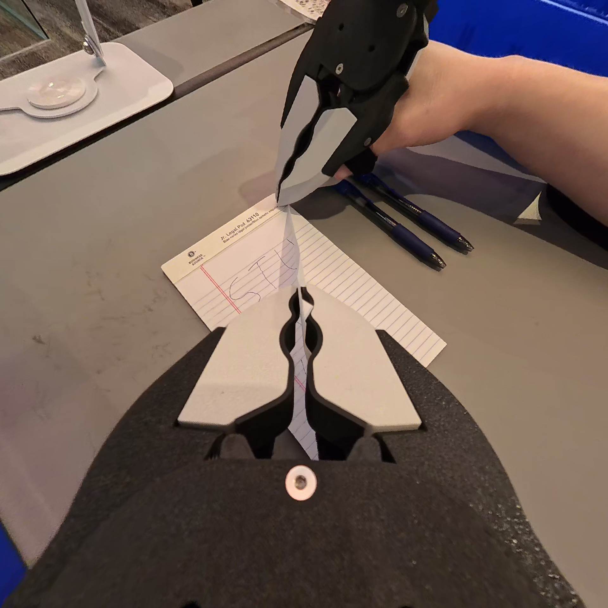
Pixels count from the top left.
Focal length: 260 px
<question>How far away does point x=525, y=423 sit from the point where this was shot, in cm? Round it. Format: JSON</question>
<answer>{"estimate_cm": 18}</answer>
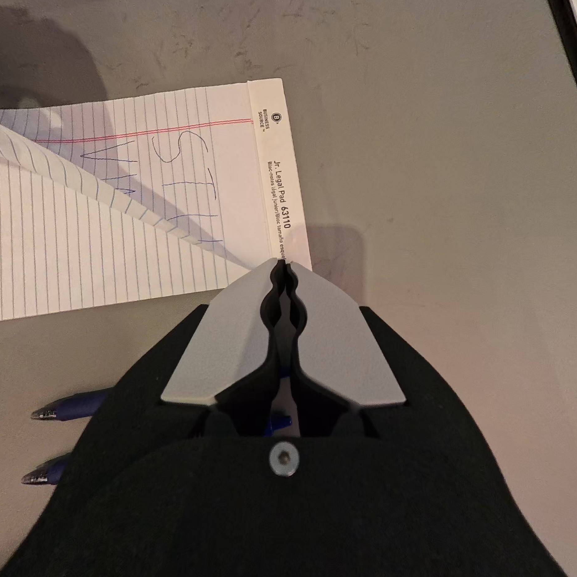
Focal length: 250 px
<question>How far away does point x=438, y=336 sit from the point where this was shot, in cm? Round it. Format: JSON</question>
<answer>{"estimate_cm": 15}</answer>
